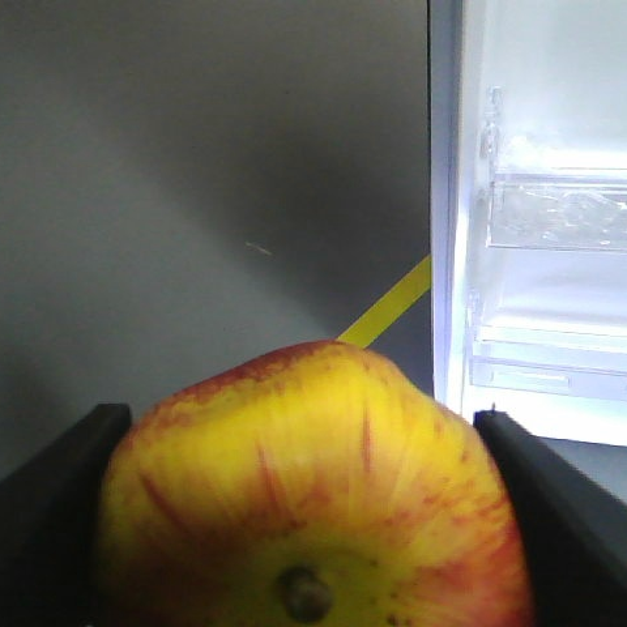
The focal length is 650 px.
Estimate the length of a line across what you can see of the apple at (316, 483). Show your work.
Physical span ≈ 6.1 cm
Endpoints: (102, 483), (502, 483)
Apparent span = 502 − 102 = 400 px
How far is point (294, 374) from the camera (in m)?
0.098
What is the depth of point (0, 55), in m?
1.884
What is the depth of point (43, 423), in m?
1.216
